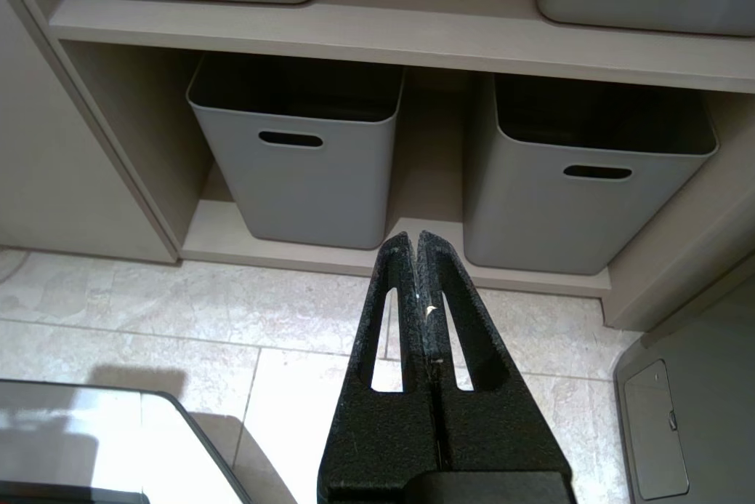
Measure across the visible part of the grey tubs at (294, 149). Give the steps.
Actual size ≈ 23.6 cm
Opposite edges: (208, 141), (391, 159)
Size in the image = √((391 − 208)² + (159 − 141)²) = 184 px
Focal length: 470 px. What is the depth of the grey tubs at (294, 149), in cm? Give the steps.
Depth = focal length × actual size / size in the image = 470 × 23.6 / 184 = 60.3 cm
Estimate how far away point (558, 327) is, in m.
0.797
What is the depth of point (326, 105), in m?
0.840
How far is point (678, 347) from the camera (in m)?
0.600
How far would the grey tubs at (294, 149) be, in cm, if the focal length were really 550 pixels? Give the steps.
Depth = focal length × actual size / size in the image = 550 × 23.6 / 184 = 70.5 cm
